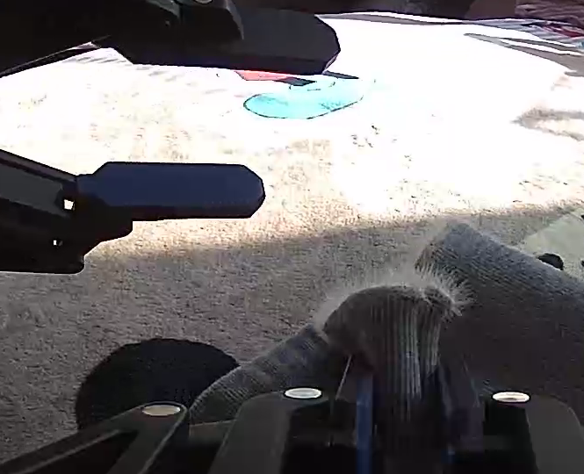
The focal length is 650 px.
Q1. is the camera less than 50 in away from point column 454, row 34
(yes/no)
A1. Yes

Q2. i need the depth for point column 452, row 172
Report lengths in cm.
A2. 42.0 cm from the camera.

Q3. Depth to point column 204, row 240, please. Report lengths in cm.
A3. Close to 33.2 cm.

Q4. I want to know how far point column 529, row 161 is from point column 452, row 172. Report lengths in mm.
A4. Estimated: 71 mm.

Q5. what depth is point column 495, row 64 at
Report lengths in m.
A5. Around 0.682 m.

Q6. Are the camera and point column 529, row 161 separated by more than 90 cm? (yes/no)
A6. No

